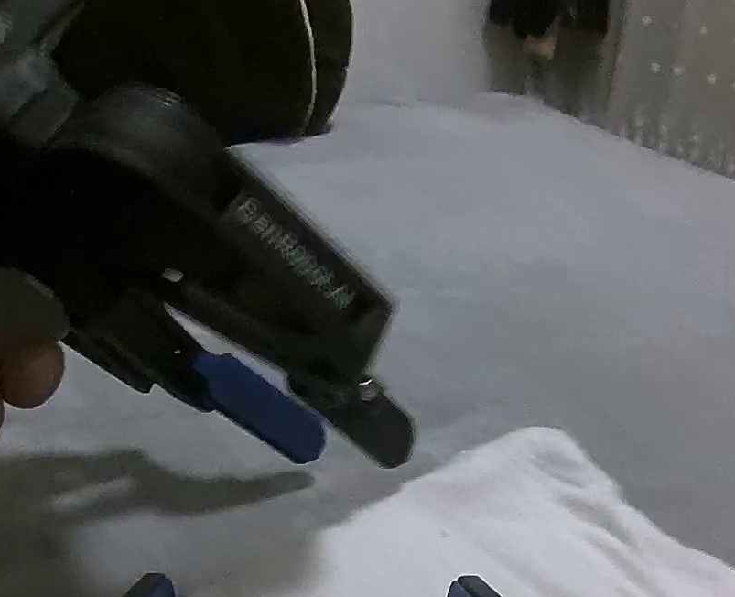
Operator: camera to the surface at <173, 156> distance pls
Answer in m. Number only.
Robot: 0.131
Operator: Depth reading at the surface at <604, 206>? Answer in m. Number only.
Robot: 0.815
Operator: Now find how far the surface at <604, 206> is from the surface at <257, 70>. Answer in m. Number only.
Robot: 0.471
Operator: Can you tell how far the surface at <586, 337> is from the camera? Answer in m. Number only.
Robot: 0.425
